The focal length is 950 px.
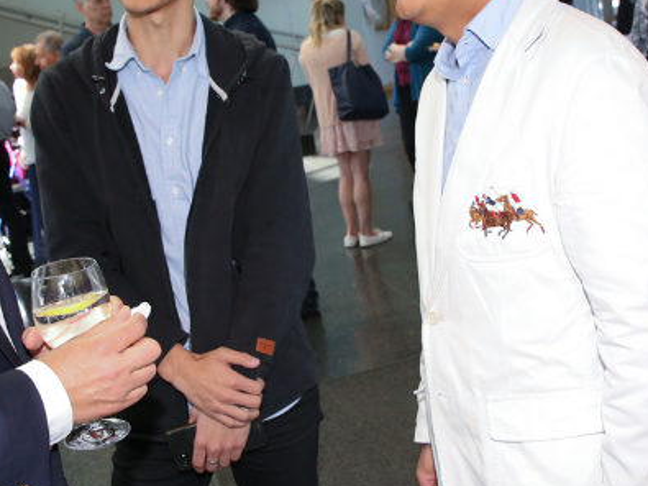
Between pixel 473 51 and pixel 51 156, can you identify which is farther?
pixel 51 156

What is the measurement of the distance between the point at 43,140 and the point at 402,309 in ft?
10.7

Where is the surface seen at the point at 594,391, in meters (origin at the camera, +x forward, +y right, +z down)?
(1.32, 0.38, 0.21)

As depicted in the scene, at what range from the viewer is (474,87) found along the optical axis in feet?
4.97

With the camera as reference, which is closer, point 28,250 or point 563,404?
point 563,404

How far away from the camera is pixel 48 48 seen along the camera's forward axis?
22.1ft

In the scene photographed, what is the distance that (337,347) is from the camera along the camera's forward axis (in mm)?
4543

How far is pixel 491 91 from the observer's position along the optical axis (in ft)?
4.53

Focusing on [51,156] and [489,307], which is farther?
[51,156]

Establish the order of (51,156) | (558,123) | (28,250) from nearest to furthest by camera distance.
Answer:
(558,123), (51,156), (28,250)

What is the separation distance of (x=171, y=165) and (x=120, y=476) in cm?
60

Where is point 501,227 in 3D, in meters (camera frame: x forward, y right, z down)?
(1.34, 0.25, -0.02)

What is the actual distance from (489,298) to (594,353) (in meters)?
0.16

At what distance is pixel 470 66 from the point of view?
1518 millimetres

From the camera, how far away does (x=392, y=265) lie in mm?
5804

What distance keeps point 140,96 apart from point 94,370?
0.84 meters

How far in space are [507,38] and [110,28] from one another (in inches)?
34.9

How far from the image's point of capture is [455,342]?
1.43 meters

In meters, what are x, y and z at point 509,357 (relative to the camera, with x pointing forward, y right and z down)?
(1.35, 0.26, 0.16)

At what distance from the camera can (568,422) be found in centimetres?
133

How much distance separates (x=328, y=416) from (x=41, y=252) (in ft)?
13.3

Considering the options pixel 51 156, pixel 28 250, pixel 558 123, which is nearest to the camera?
pixel 558 123

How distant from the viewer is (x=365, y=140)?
5.91 m
